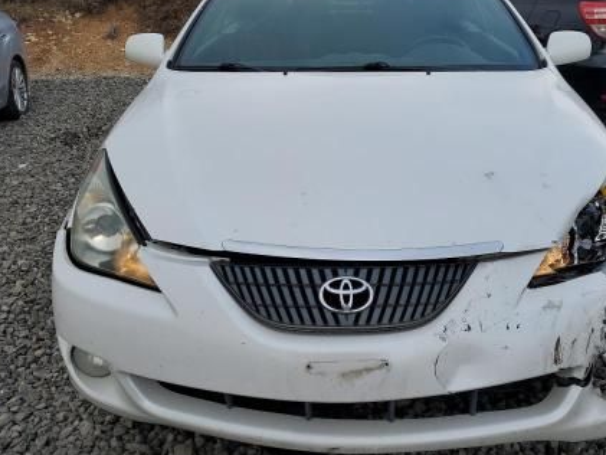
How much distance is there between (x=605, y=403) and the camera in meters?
2.13

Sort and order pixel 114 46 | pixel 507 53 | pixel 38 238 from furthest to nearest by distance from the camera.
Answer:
pixel 114 46 > pixel 38 238 > pixel 507 53

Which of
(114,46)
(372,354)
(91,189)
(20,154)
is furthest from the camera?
(114,46)

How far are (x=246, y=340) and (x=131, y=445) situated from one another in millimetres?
841

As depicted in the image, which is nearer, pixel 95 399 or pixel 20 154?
pixel 95 399

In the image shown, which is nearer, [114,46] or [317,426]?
[317,426]

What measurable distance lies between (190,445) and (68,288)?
0.68m

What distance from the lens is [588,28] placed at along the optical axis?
5.90 m

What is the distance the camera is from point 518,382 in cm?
205

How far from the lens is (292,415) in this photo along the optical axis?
208 cm

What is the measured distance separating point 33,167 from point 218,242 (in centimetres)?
452

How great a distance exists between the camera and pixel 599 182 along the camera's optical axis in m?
2.29

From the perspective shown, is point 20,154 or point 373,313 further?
point 20,154

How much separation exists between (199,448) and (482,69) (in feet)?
6.27

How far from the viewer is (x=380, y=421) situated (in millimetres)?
2044

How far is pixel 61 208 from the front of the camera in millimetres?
5100

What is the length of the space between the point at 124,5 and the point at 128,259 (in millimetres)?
12234

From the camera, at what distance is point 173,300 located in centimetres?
208

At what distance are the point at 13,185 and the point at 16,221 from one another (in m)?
0.91

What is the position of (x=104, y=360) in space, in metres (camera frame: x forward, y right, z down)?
(2.21, -0.57, 0.38)

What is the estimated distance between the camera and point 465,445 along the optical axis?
6.59 feet

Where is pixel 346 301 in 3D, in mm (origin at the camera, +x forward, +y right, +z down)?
(1993, 115, 196)

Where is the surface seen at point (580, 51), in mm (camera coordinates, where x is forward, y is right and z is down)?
(3806, 1442, -916)
